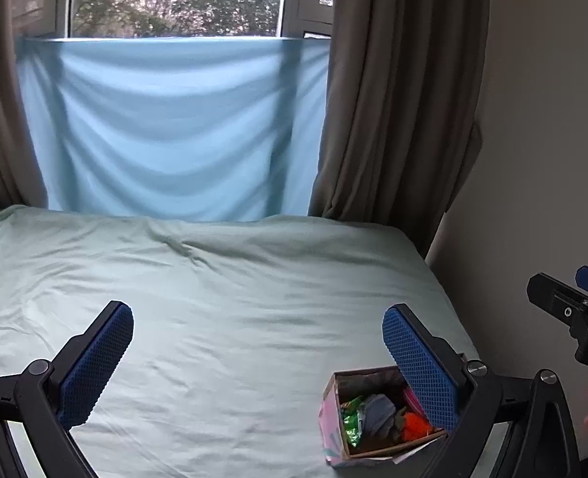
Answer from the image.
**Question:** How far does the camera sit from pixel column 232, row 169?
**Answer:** 113 centimeters from the camera.

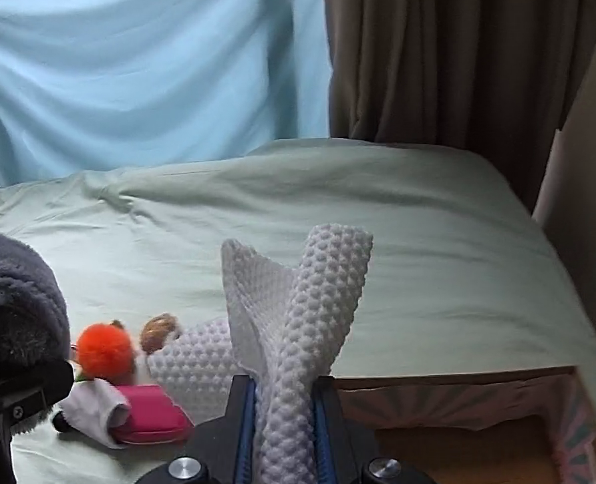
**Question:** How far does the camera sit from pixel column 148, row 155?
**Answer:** 113 centimeters from the camera.

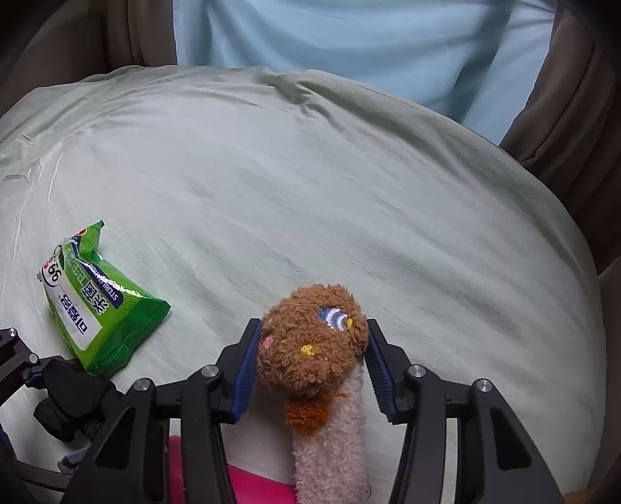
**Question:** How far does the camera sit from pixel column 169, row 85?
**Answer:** 34 centimeters from the camera.

